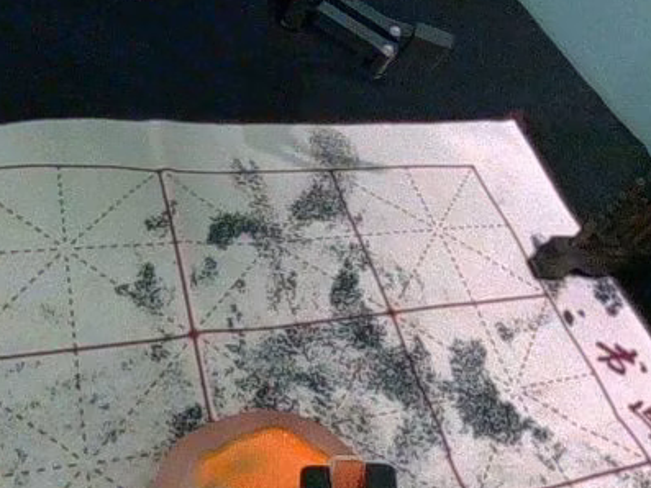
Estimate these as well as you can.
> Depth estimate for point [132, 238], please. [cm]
30.4 cm
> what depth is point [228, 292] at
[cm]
30.0 cm
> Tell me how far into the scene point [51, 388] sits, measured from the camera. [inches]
9.8 in
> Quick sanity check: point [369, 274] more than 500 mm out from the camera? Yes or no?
no
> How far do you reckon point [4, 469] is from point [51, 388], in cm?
3.5 cm
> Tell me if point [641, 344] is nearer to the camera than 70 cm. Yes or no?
yes
